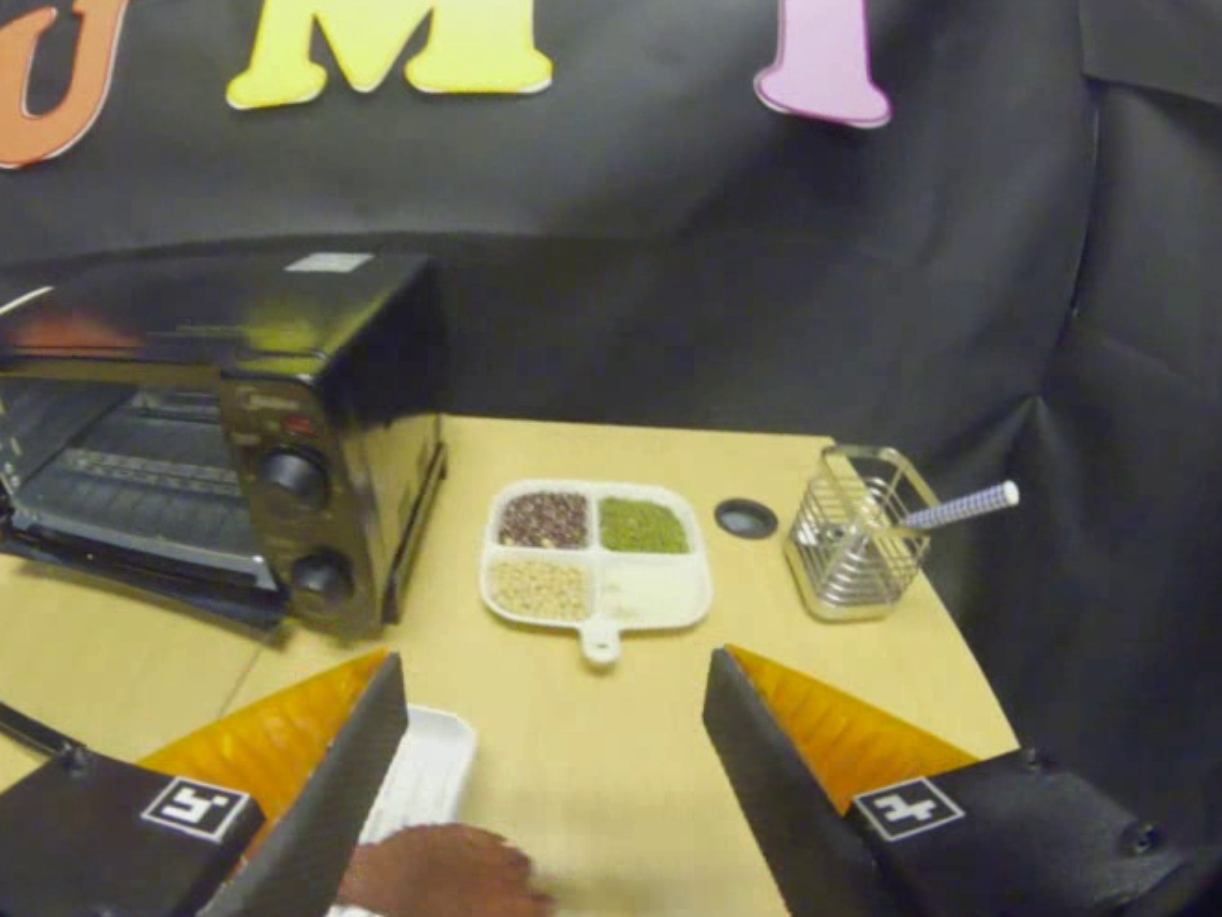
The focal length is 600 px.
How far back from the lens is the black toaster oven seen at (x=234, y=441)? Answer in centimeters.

Approximately 25.3 cm

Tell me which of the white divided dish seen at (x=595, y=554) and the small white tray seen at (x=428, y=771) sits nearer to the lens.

The small white tray

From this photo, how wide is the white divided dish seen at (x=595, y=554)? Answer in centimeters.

Approximately 16.1 cm

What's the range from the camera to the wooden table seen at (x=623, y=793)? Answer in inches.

Approximately 9.7 in

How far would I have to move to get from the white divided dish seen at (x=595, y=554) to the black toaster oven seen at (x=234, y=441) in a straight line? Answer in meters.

Approximately 0.253 m

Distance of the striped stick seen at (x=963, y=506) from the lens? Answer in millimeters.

Approximately 320 mm

